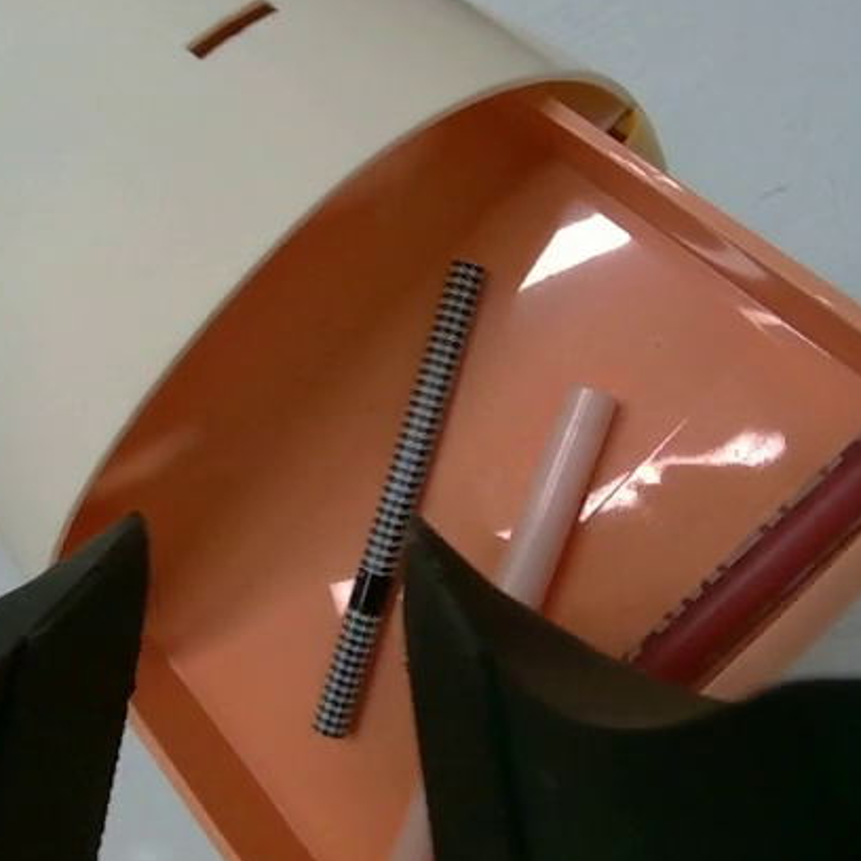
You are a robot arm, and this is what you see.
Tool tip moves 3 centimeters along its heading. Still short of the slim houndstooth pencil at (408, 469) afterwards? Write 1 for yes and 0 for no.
1
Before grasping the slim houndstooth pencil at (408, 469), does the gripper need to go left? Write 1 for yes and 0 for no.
0
